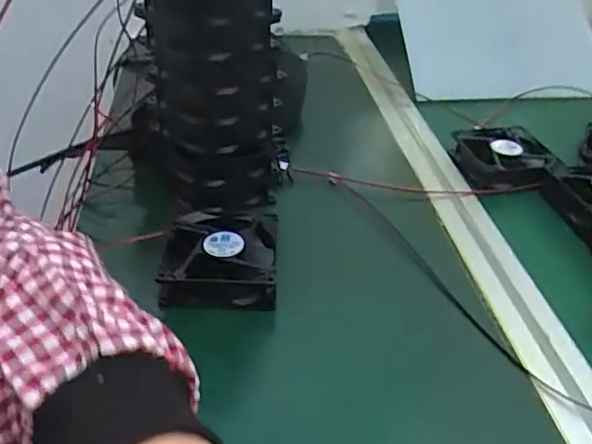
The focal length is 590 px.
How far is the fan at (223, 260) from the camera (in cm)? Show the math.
Endpoints: (157, 274), (276, 274)
Physical size ≈ 8.4 cm
Size in pixels = 276 − 157 = 119 px
Distance from the camera = focal length × physical size / size in pixels = 590 × 8.4 / 119 = 41.6 cm
